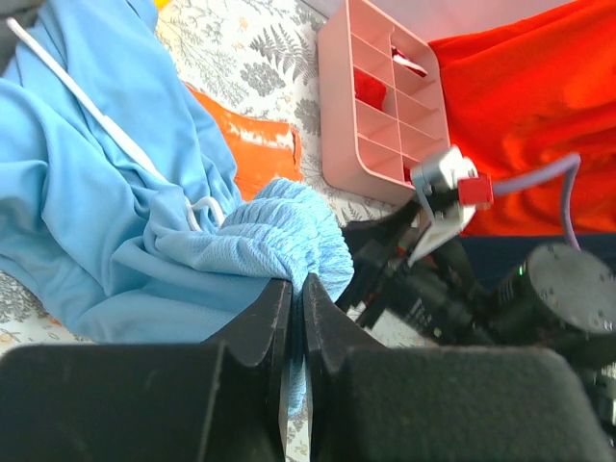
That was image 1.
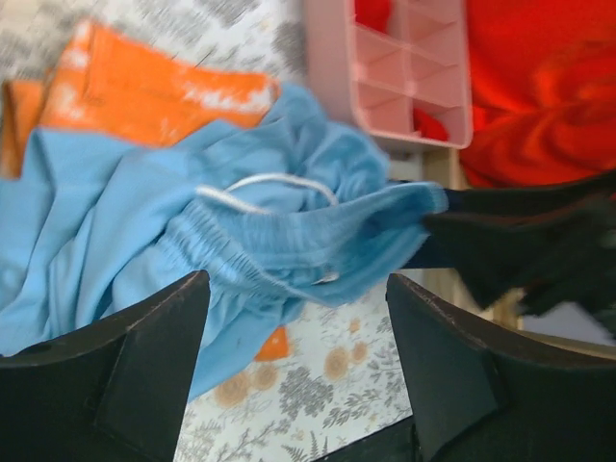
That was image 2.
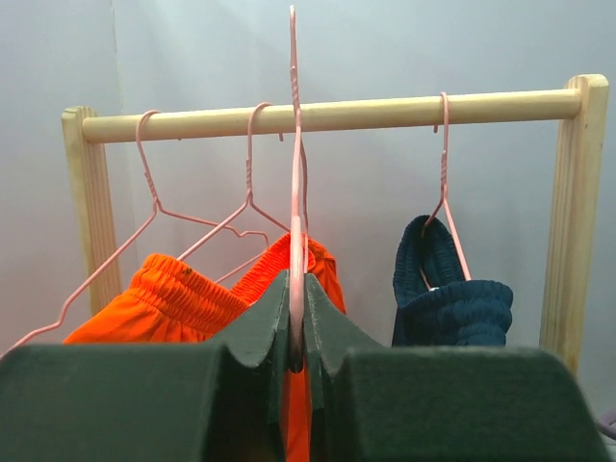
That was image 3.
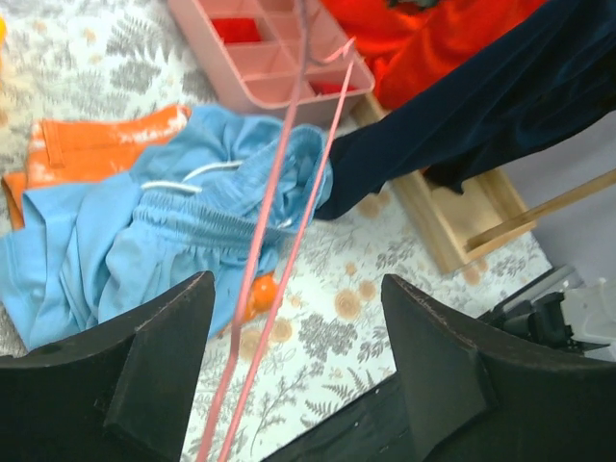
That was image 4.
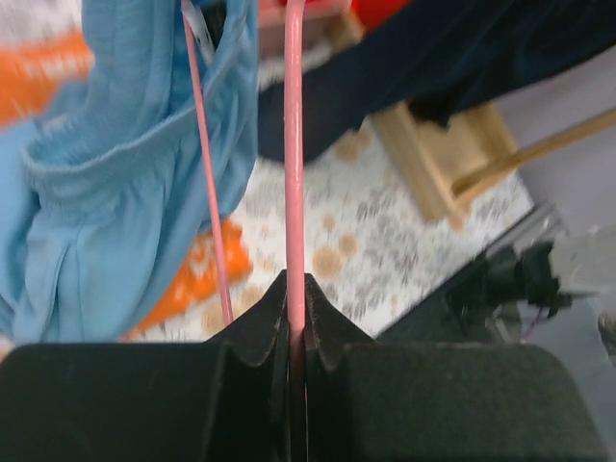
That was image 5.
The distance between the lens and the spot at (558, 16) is 15.2 inches.
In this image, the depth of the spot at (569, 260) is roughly 17.4 inches.
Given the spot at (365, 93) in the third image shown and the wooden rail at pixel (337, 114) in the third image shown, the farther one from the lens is the spot at (365, 93) in the third image shown.
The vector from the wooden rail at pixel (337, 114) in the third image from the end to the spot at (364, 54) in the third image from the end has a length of 10.7 inches.
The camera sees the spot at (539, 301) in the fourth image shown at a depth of 21.2 inches.
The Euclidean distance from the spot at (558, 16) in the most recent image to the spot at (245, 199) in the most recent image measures 15.0 inches.
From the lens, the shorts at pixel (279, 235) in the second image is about 12.9 inches away.
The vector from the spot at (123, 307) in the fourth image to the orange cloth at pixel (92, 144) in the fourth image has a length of 8.6 inches.
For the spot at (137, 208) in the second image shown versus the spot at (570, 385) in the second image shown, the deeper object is the spot at (137, 208) in the second image shown.
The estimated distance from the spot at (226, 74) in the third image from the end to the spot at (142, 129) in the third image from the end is 10.7 inches.
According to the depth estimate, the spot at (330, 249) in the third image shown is 25.9 inches from the camera.
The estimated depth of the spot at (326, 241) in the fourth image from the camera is 21.6 inches.
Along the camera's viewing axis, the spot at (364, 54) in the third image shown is 23.1 inches out.
